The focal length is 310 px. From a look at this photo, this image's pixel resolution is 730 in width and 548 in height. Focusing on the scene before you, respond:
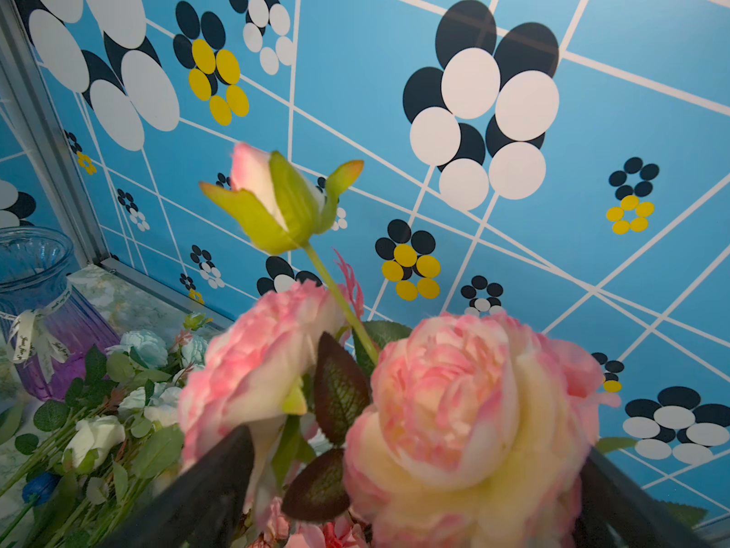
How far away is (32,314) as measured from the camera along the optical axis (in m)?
0.372

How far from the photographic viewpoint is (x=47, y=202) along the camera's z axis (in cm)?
58.4

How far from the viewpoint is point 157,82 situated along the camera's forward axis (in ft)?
1.386

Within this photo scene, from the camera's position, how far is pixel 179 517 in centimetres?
7.6

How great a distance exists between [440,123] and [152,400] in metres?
0.470

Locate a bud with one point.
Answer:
(270, 189)

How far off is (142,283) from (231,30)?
506 mm

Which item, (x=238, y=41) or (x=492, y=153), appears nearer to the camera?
(x=492, y=153)

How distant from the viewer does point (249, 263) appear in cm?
54.2

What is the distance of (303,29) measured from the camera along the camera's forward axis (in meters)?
0.316

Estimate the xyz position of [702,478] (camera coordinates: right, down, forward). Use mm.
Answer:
(485, 276, 397)

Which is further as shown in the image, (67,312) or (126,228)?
(126,228)

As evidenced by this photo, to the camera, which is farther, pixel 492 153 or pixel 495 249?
pixel 495 249

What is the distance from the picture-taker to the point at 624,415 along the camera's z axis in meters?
0.399

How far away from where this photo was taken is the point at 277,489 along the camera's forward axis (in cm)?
11.3

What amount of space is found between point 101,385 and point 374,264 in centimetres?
40.0

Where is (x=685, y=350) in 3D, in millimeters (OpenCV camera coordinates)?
(370, 83, 319)

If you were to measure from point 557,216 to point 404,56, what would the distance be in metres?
0.217
